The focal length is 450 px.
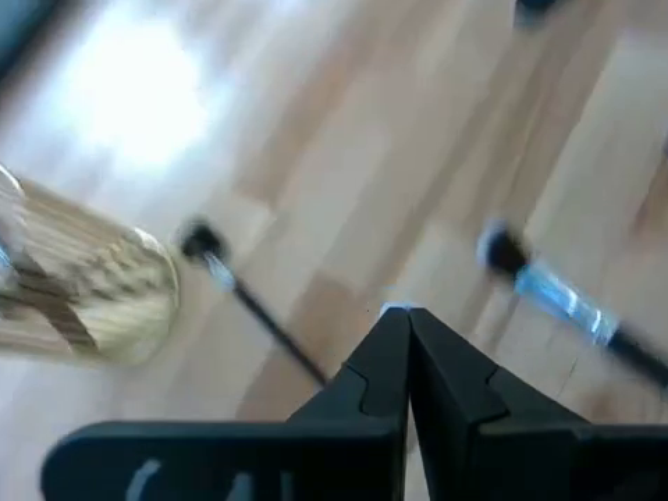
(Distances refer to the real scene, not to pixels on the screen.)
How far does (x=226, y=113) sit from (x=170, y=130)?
0.132 ft

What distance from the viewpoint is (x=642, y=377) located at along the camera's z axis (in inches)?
6.98

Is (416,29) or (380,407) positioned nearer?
(380,407)

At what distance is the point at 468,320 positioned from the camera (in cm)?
20.8

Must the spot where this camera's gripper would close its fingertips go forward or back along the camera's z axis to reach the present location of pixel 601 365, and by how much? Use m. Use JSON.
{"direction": "forward", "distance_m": 0.076}

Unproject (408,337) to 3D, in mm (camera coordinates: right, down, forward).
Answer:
(15, 17, 87)

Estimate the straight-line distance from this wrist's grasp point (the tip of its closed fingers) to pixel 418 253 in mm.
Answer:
122

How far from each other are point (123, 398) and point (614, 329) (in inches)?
9.80

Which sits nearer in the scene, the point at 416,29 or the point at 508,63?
the point at 508,63

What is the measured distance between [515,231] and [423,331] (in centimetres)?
14.5

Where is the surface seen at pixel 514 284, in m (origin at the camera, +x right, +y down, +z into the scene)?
(0.085, 0.016, 0.207)

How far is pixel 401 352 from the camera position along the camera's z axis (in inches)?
3.13

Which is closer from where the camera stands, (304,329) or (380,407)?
(380,407)

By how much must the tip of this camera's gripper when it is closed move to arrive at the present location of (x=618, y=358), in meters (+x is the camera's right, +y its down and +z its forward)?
(0.103, 0.026, 0.075)

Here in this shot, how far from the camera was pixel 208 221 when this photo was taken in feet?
0.89

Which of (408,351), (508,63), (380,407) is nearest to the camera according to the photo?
(380,407)

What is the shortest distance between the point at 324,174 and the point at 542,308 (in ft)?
0.45

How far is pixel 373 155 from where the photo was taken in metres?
0.25

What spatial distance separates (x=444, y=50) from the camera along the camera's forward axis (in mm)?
262

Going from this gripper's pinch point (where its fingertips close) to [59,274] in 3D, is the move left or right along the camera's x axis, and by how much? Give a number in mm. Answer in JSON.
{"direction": "left", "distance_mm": 136}

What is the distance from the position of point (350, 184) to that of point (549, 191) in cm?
10.4

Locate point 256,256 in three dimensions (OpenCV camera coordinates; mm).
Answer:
(-42, 4, 255)

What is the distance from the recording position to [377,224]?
0.783 feet

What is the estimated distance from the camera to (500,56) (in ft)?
0.82

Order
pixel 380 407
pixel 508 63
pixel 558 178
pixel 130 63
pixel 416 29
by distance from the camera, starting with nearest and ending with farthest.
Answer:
1. pixel 380 407
2. pixel 558 178
3. pixel 508 63
4. pixel 416 29
5. pixel 130 63

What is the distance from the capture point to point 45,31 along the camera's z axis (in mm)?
383

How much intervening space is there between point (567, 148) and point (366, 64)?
5.06 inches
